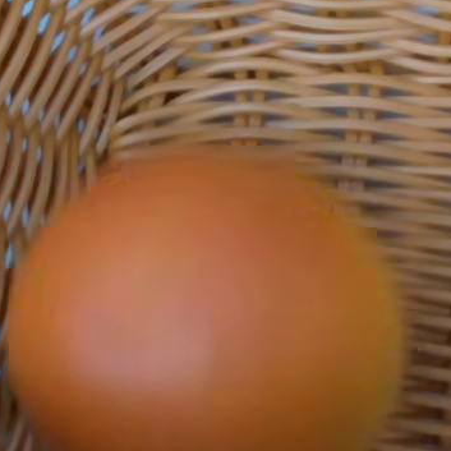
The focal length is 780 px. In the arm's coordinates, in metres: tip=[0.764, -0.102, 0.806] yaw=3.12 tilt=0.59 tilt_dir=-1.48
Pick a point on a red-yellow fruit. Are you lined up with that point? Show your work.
Red-yellow fruit: at (202, 328)
Spot straight below the gripper: (232, 403)
Offset right in the image ≈ -0.004 m
Offset up in the image ≈ 0.011 m
Image right, in the arm's axes = (cos(yaw), sin(yaw)) = (cos(3.12), sin(3.12)) = (-1.000, 0.022)
Image up, in the arm's axes = (-sin(yaw), cos(yaw)) = (-0.022, -1.000)
Move = offset right × image right + offset up × image up = -0.004 × (-1.000, 0.022) + 0.011 × (-0.022, -1.000) = (0.004, -0.011) m
New position = tip + move = (0.764, -0.102) + (0.004, -0.011) = (0.768, -0.113) m
Distance to move = √(0.004² + (-0.011)²) = 0.012 m
Lined up (within 0.02 m)? 0.012 < 0.02, so yes
